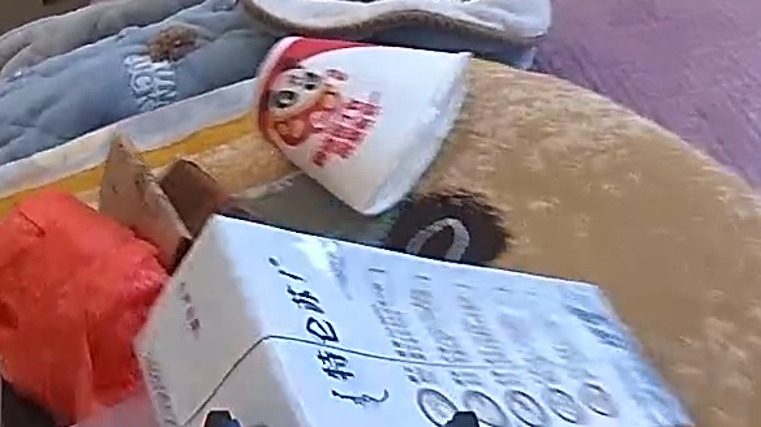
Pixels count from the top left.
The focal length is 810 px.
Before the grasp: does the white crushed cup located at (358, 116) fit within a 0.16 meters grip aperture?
Yes

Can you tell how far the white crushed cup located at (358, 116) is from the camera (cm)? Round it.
31 centimeters

